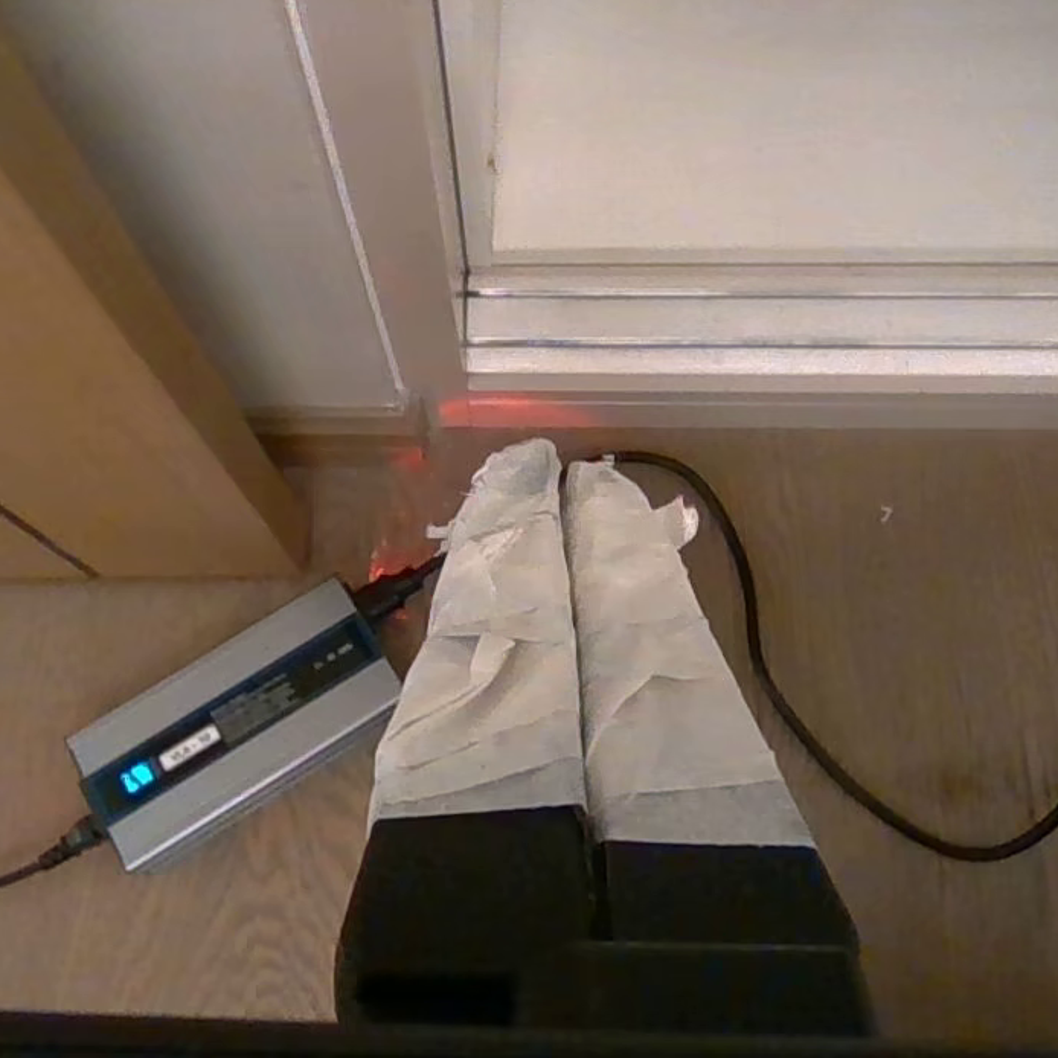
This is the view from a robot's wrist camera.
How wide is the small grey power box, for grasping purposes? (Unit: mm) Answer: 106
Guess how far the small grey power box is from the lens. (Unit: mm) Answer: 676
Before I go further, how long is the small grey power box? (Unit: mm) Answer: 221
